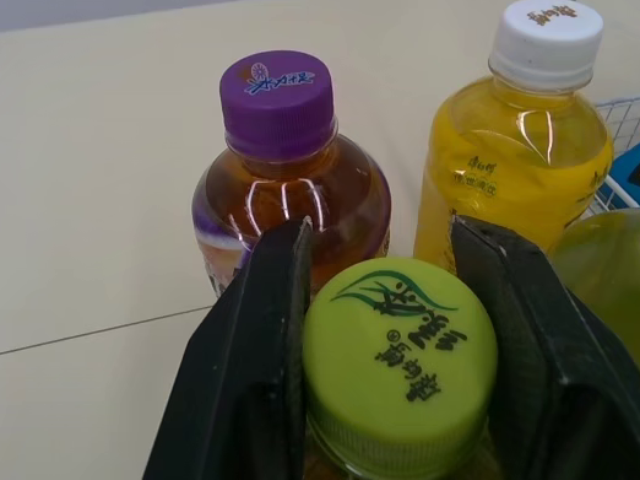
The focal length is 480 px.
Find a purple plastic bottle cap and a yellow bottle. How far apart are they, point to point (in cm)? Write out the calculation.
Purple plastic bottle cap: pixel (275, 92), depth ~ 11.8 cm
Yellow bottle: pixel (520, 147), depth ~ 15.4 cm
Gap across the image ~ 7.4 cm
Depth gap = 15.4 - 11.8 = 3.6 cm
Distance = sqrt(gap across the image**2 + depth gap**2) = sqrt(7.4**2 + 3.6**2) = 8.2 cm
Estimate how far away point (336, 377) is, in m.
0.069
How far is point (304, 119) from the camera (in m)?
0.119
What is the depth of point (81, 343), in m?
0.244
